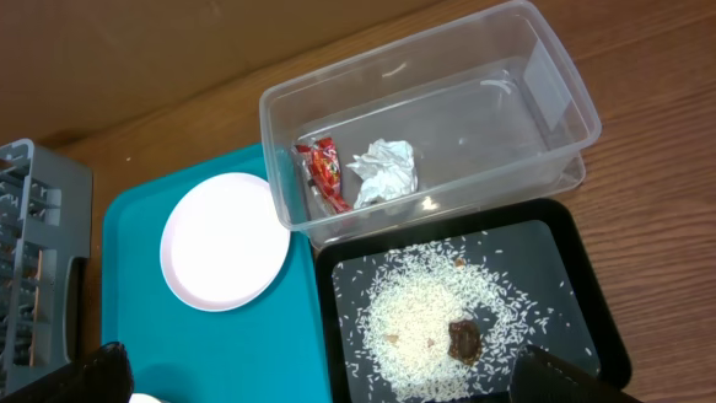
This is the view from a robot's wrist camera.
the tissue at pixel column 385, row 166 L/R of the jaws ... Right
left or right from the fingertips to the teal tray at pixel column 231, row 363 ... Left
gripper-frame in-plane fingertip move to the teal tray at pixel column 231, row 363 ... 11 centimeters left, then 28 centimeters down
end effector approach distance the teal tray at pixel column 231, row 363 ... 29 centimeters
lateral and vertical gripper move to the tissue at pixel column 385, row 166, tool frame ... 7 centimeters right, then 6 centimeters down
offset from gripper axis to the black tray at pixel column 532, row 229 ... 23 centimeters right, then 12 centimeters down
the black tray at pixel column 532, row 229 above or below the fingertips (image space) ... Above
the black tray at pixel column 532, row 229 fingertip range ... 41 centimeters
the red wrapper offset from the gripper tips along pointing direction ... 43 centimeters
